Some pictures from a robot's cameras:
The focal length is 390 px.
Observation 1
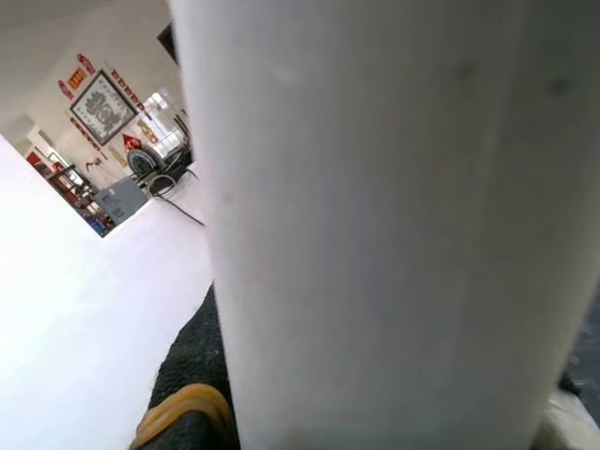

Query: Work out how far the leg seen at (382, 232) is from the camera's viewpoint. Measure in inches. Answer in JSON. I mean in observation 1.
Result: {"value_in": 1.9}
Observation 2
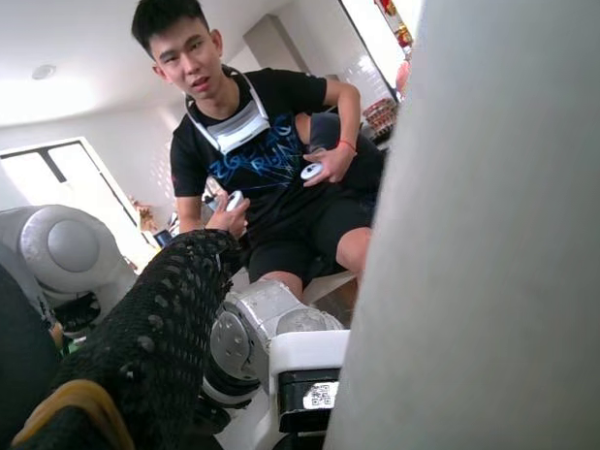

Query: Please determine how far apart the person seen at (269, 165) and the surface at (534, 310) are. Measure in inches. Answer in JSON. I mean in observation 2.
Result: {"value_in": 36.7}
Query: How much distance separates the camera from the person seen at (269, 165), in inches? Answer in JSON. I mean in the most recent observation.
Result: {"value_in": 38.7}
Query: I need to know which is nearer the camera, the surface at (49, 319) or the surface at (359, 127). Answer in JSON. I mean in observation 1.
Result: {"value": "surface at (359, 127)"}
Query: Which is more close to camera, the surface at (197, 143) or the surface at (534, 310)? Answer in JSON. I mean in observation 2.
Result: {"value": "surface at (534, 310)"}
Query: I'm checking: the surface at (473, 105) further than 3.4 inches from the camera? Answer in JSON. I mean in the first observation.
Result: {"value": false}
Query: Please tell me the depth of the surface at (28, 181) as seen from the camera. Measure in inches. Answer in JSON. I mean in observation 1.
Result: {"value_in": 35.4}
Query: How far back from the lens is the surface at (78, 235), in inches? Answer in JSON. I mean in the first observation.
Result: {"value_in": 37.8}
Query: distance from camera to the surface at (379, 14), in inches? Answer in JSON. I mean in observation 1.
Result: {"value_in": 1.5}
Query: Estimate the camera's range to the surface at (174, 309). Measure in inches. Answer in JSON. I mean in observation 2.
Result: {"value_in": 2.8}
